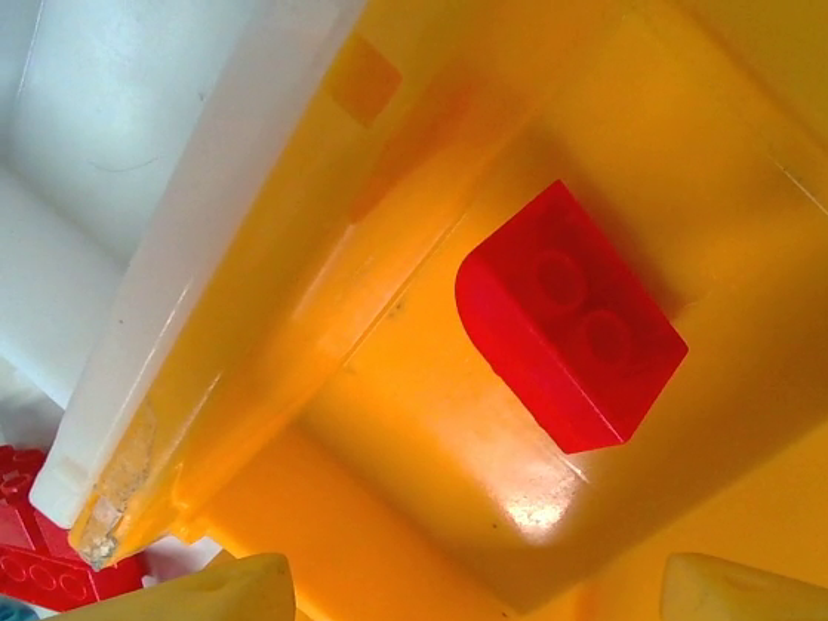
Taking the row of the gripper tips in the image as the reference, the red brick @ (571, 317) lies above it.
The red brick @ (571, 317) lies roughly 5 cm from the fingertips.
